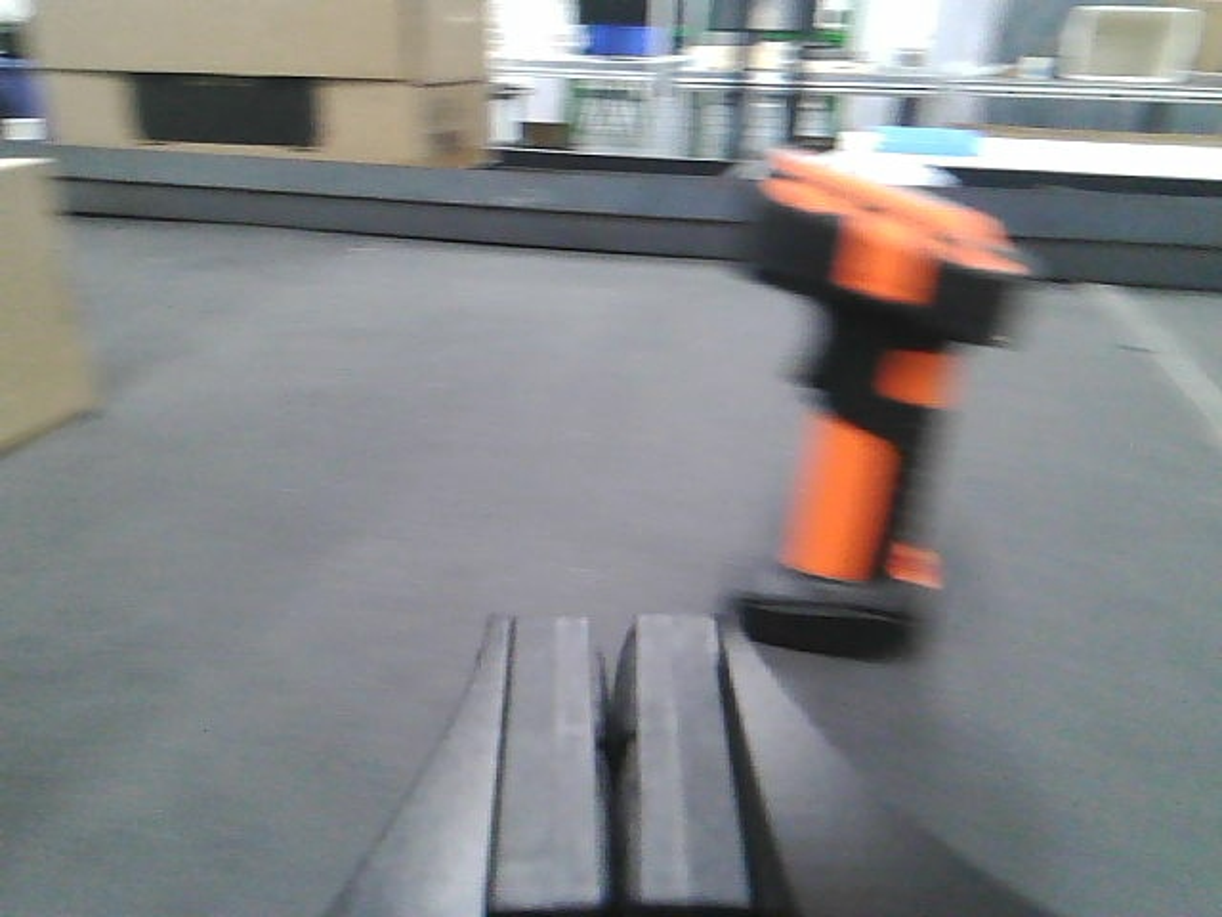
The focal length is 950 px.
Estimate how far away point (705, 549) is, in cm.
44.5
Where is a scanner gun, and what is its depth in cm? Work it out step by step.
Pixel: (869, 409)
Endpoints: (770, 644), (905, 188)
Apparent size = sqrt((905 - 770)**2 + (644 - 188)**2) = 476 px
Physical size ~ 17.8 cm
Depth = focal length * physical size / apparent size = 950 * 17.8 / 476 = 35.5 cm
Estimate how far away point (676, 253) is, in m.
1.003
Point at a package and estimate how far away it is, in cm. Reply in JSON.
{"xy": [39, 304], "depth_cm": 54.6}
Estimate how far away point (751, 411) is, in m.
0.602
